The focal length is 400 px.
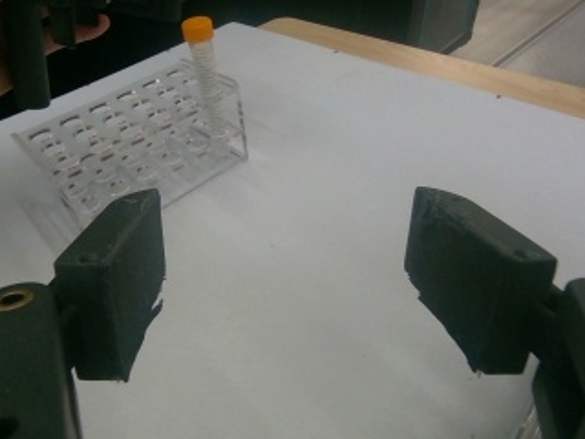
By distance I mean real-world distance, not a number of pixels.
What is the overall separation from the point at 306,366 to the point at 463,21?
2.07 meters

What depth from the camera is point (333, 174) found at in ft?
1.10

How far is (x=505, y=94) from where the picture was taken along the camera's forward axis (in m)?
0.45

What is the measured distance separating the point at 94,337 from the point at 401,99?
40.2 centimetres

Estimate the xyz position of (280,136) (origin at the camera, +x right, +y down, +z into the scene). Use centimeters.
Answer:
(-1.2, -7.9, 37.8)

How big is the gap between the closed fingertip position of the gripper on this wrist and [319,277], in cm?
15.3

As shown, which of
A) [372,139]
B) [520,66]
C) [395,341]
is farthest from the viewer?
[520,66]

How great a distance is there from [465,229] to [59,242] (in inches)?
11.71

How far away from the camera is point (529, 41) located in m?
2.16

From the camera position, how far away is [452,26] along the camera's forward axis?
1.81 m

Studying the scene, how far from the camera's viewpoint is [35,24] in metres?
0.24

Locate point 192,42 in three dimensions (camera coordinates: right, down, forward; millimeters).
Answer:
(-69, -122, 269)

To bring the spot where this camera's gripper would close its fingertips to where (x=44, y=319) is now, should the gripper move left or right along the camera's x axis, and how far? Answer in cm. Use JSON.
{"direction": "left", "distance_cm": 3.7}

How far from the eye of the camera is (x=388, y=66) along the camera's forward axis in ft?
1.53

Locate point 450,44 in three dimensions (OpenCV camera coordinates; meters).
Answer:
(0.717, -0.798, 1.877)

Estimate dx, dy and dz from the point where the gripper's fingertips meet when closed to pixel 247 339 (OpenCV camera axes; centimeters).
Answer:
(-2.5, 6.3, 11.8)

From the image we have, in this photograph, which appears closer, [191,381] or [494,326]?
[494,326]

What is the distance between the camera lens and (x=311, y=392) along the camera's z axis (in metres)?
0.21

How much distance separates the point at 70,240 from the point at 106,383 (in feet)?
0.42

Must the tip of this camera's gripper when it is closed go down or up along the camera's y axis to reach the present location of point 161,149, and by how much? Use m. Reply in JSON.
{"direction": "up", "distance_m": 0.058}

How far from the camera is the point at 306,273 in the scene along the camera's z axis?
0.866ft

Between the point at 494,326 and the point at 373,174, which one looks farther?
the point at 373,174

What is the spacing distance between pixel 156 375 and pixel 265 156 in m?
0.21

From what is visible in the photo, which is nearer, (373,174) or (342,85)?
(373,174)

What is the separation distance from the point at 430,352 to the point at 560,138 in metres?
0.24

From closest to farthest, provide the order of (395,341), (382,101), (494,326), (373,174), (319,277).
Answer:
(494,326), (395,341), (319,277), (373,174), (382,101)

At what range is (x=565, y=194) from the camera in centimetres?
30.7
